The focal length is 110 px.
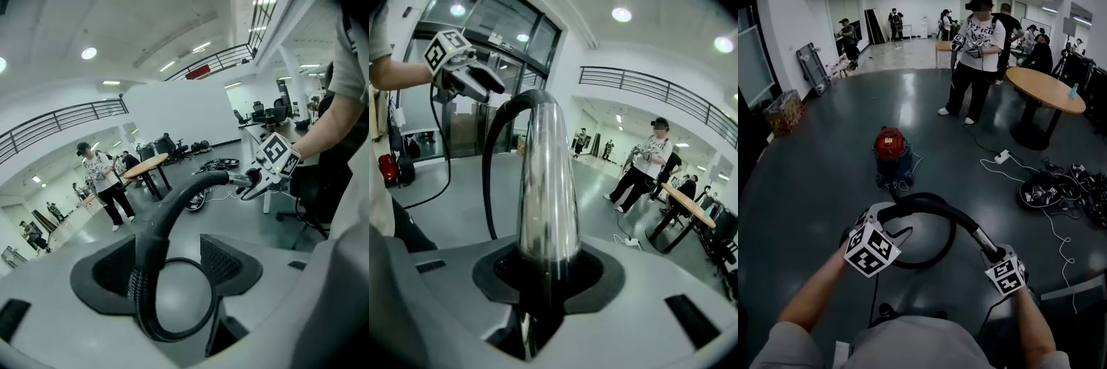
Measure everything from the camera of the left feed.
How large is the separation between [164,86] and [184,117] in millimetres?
1380

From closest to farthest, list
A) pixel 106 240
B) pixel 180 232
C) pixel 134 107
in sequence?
pixel 180 232 → pixel 106 240 → pixel 134 107

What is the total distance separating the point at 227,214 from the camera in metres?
1.35

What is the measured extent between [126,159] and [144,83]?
6345mm

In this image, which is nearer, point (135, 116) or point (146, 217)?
point (146, 217)

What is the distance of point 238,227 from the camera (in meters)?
1.14

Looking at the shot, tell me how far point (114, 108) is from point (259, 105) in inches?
264.34

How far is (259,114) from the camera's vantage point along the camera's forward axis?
4.26 m

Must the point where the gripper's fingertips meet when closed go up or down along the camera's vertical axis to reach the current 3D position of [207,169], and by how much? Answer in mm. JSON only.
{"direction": "up", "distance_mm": 361}

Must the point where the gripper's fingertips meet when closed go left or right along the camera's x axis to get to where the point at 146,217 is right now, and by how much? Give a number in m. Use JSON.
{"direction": "left", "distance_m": 0.667}

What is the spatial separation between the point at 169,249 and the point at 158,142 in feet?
11.82

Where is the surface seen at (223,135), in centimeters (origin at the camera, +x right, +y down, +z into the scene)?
(141.6, -175.3, 367.6)

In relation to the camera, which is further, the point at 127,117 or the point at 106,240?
the point at 127,117

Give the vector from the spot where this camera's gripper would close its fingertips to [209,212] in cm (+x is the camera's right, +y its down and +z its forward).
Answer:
(35.6, 33.2, 137.9)

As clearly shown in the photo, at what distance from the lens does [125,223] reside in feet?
6.18

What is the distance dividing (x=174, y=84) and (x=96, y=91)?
11.280 feet

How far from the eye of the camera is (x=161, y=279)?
2.879ft

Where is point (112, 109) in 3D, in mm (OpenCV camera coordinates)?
(-3141, -3391, 3625)

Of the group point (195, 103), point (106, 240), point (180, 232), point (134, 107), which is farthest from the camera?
point (134, 107)

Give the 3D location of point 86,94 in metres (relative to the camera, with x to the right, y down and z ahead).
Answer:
(-3.775, -3.677, 2.468)

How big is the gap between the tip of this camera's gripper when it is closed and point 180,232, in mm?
1362

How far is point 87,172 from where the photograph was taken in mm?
1337

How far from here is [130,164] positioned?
9.738 ft

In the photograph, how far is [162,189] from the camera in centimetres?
258.4

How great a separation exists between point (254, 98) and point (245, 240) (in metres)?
6.65

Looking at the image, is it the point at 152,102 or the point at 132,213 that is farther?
the point at 152,102

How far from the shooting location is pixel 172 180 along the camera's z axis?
282.2cm
